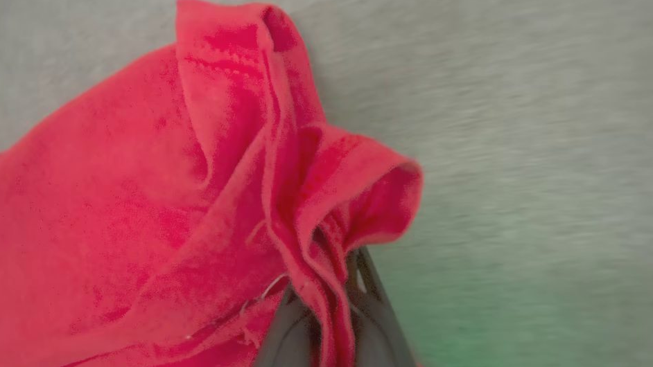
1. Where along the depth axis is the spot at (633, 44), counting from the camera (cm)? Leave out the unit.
11.9
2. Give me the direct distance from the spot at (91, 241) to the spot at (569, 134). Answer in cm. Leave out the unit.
19.5
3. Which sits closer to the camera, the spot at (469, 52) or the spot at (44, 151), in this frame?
spot at (469, 52)
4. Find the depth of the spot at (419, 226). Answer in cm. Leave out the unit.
12.3
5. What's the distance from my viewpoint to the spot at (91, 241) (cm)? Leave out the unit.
14.8
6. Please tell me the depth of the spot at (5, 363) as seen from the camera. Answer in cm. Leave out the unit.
14.4
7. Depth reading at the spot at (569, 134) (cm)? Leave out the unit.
11.8
